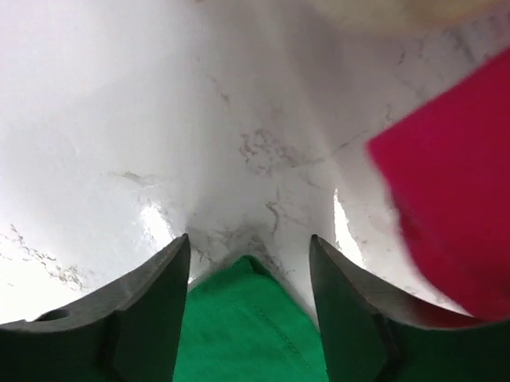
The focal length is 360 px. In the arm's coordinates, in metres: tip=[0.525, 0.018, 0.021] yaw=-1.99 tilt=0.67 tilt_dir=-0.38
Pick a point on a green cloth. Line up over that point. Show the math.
Green cloth: at (251, 361)
Going straight down, the gripper lands at: (249, 242)
Gap right in the image ≈ 0.001 m
Gap up in the image ≈ -0.059 m
Image right, in the arm's axes = (cos(yaw), sin(yaw)) = (cos(-1.99), sin(-1.99)) = (-0.407, -0.913)
Image up, in the arm's axes = (-sin(yaw), cos(yaw)) = (0.913, -0.407)
Move = gap right * image right + gap up * image up = 0.001 * (-0.407, -0.913) + (-0.059) * (0.913, -0.407) = (-0.054, 0.023) m
New position = tip + move = (0.525, 0.018) + (-0.054, 0.023) = (0.471, 0.041) m
Distance to move = sqrt((-0.054)^2 + 0.023^2) = 0.059 m
Lined up already (within 0.02 m)? 0.059 >= 0.02, so no
